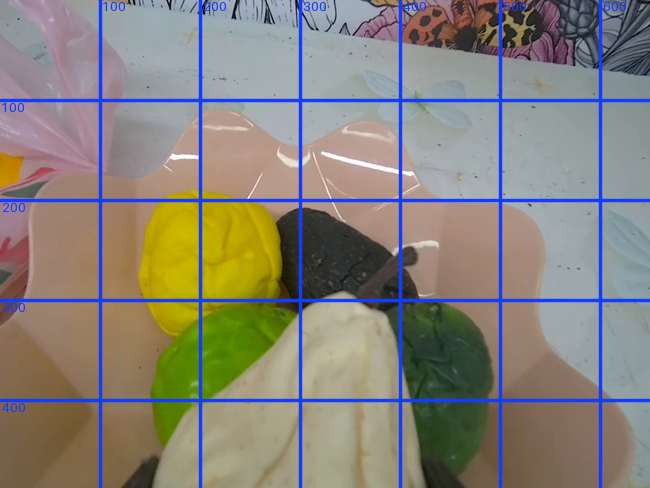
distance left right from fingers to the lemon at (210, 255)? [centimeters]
3.3 left

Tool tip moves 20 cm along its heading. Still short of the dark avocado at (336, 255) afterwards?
No

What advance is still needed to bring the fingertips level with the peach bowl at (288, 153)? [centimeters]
18.2

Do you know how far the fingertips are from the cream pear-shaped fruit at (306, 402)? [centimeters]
2.6

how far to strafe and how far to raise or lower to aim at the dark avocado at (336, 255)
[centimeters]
2.4 right, 0.2 up

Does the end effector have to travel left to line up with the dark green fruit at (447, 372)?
No

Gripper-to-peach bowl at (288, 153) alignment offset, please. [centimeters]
0.1 right, 3.1 up

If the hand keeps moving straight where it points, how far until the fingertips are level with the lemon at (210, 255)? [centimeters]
9.0

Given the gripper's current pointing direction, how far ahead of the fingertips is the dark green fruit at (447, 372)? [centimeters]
4.5

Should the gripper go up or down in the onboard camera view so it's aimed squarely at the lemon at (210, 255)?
up

